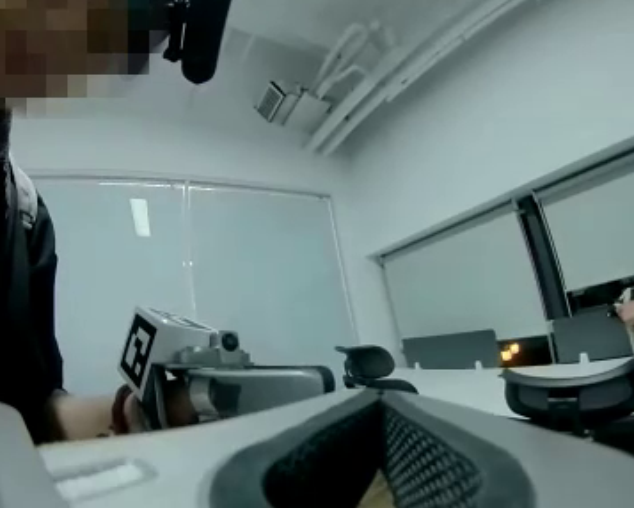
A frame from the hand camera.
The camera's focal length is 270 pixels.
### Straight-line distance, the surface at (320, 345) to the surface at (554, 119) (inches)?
The vector from the surface at (320, 345) to the surface at (554, 119) has a length of 85.8 inches.

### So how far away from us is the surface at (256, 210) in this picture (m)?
The surface at (256, 210) is at a depth of 2.076 metres.

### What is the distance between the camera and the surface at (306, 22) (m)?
The camera is separated from the surface at (306, 22) by 1.948 metres.

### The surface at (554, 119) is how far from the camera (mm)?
Looking through the camera, the surface at (554, 119) is about 1015 millimetres away.

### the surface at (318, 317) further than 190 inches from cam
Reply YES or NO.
NO

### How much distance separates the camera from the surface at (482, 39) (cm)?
In this image, the depth of the surface at (482, 39) is roughly 135.2 centimetres.

